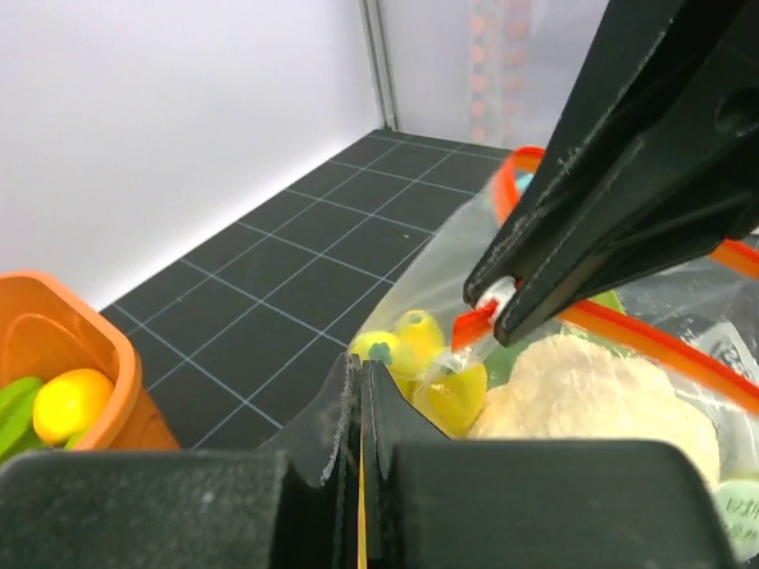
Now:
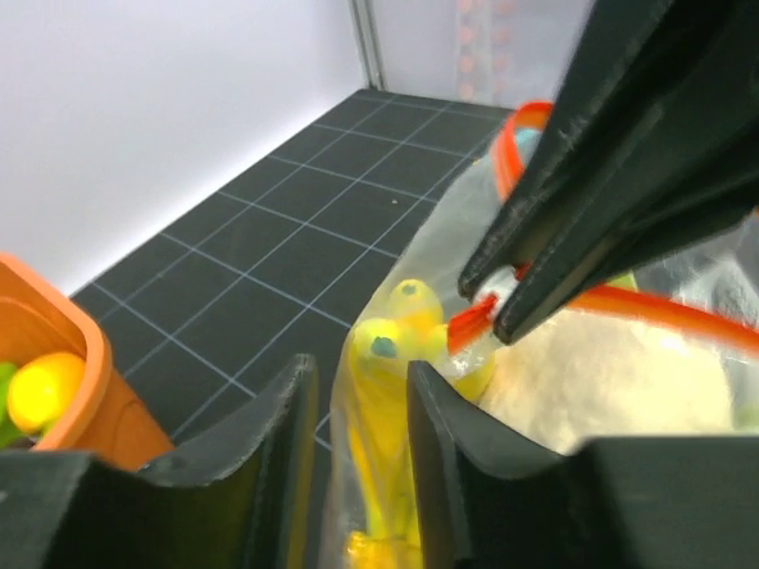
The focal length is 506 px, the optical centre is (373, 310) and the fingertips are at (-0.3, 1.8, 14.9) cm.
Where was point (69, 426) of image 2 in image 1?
[101, 434]
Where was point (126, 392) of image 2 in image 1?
[149, 406]
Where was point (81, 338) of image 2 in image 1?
[108, 353]
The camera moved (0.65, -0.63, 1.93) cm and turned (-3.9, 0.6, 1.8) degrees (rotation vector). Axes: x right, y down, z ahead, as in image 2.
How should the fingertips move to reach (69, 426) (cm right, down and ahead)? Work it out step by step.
In image 1: (101, 434)
Lens distortion: small
Without the rotation = (101, 434) rotated by (3.9, -0.6, -1.8) degrees = (102, 407)
Disparity in x = 102 - 69 = 33 px
Pixels from centre = 102 - 373 = -271 px
Depth = (focal length × move right - pixels from centre × move ahead) / disparity = (506 × 0.65 - (-271) × 1.93) / 33 = (328.9 - (-523.03)) / 33 = 851.93 / 33 = 25.8 cm
Right of the camera ≈ -15.7 cm
Down from the camera ≈ 6.0 cm
From the fingertips = (right, down, depth) - fingertips = (-15.7, 6.0, 25.8) - (-0.3, 1.8, 14.9) = (-15.4, 4.2, 10.9) cm
Between the fingers? no
